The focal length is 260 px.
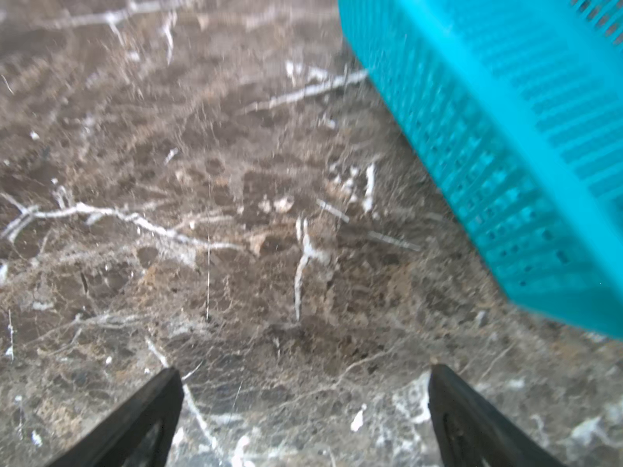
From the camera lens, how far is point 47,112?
0.801ft

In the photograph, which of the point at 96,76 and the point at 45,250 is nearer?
the point at 45,250

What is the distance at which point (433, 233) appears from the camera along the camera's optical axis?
0.200 m

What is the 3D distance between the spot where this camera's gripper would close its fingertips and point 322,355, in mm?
86

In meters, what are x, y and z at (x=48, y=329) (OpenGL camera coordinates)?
(-0.189, -0.064, -0.184)

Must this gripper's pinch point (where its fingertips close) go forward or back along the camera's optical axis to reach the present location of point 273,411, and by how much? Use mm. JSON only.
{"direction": "forward", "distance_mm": 72}

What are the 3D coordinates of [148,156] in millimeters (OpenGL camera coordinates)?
(-143, 64, -227)

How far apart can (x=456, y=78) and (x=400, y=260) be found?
0.374 ft

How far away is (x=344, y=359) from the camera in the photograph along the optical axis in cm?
17.5

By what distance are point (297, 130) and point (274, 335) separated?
0.160 m

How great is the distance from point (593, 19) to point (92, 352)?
1.583ft

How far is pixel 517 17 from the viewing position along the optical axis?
0.260 metres

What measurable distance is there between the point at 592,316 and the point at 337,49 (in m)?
0.267

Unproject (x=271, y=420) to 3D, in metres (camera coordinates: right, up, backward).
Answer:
(-0.025, -0.110, -0.165)

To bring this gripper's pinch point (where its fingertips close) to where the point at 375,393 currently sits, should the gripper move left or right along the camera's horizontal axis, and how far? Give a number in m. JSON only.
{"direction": "right", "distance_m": 0.044}

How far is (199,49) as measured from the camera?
264 mm

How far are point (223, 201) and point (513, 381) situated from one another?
9.15 inches

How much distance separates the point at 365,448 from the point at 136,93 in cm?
33.2

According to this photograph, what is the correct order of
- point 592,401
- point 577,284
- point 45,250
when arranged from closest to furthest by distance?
point 577,284
point 592,401
point 45,250

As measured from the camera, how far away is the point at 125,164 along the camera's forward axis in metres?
0.225

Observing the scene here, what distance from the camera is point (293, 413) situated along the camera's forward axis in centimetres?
16.6

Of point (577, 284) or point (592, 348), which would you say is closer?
point (577, 284)

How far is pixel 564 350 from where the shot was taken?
175 mm

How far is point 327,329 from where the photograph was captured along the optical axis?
181mm

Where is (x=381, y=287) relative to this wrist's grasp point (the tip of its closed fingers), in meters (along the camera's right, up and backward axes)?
(0.053, 0.014, -0.094)

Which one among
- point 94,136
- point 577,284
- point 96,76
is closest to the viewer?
point 577,284

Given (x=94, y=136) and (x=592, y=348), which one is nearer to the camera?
(x=592, y=348)
